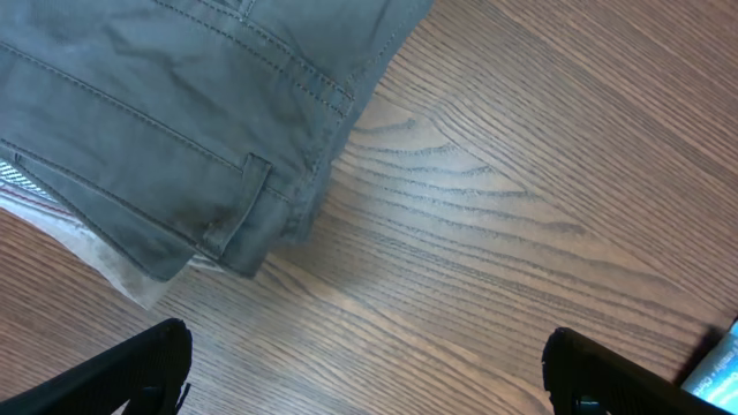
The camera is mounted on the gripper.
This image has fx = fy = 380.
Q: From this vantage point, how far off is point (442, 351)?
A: 266 millimetres
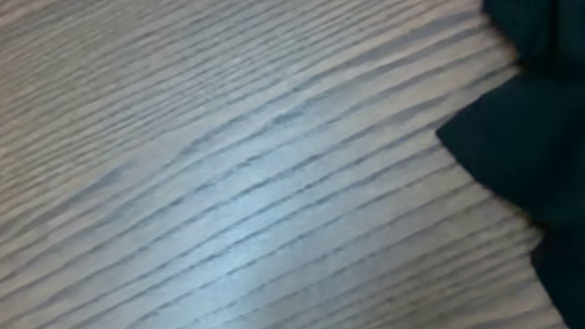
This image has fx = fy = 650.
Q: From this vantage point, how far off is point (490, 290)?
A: 291 millimetres
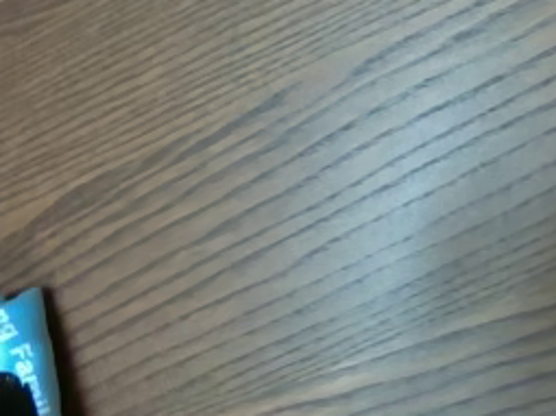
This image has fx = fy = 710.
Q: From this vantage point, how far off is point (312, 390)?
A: 316 millimetres
